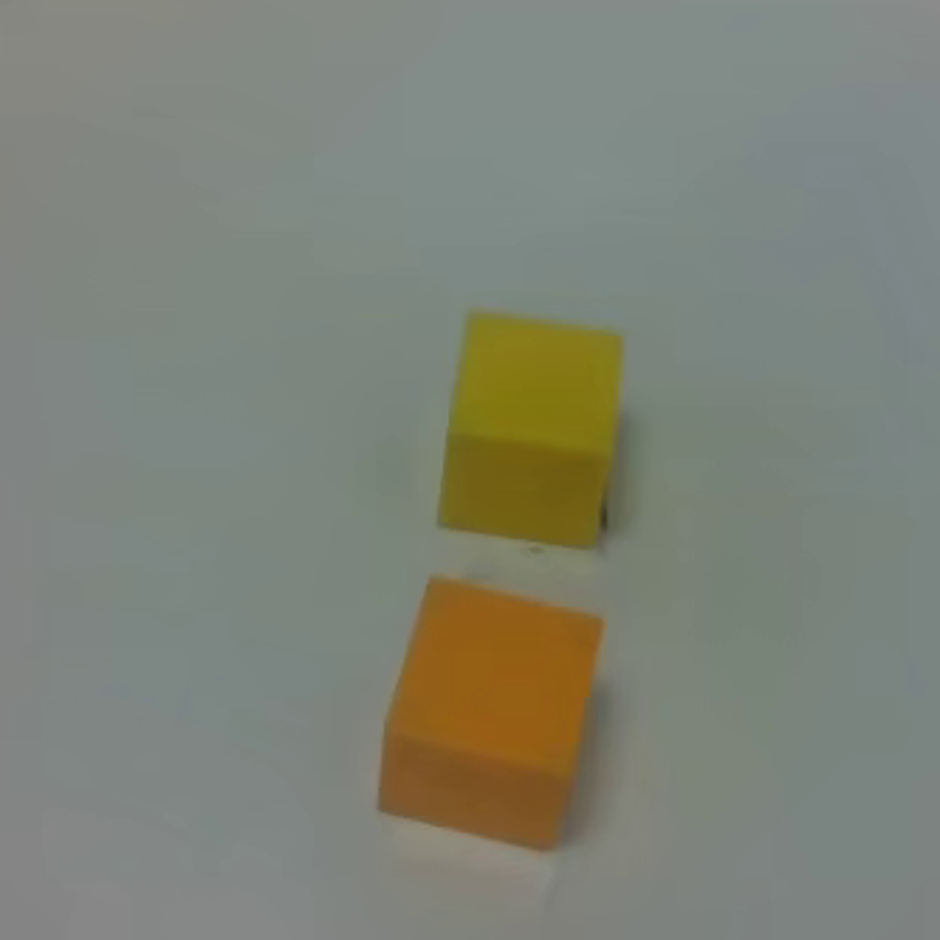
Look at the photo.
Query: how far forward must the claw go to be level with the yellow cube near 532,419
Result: roughly 0.285 m
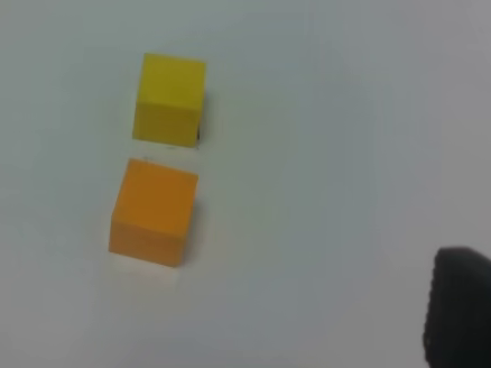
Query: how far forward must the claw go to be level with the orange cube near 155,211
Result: roughly 0.218 m
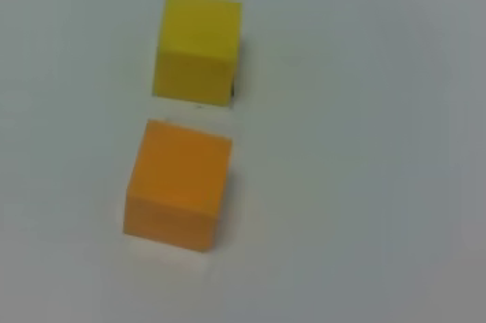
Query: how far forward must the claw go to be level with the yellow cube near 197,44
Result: roughly 0.285 m
